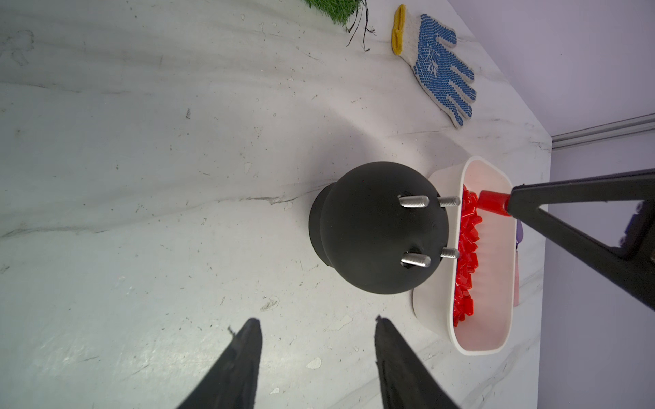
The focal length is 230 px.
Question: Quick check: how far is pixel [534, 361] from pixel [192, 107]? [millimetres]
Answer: 806mm

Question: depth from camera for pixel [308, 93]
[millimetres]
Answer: 265mm

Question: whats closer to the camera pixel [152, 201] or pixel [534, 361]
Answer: pixel [152, 201]

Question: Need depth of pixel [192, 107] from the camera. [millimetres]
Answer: 205mm

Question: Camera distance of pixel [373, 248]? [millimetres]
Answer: 174mm

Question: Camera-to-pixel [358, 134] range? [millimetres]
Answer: 299mm

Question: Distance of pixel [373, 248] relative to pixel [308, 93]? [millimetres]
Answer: 183mm

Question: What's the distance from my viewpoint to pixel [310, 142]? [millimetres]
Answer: 263mm

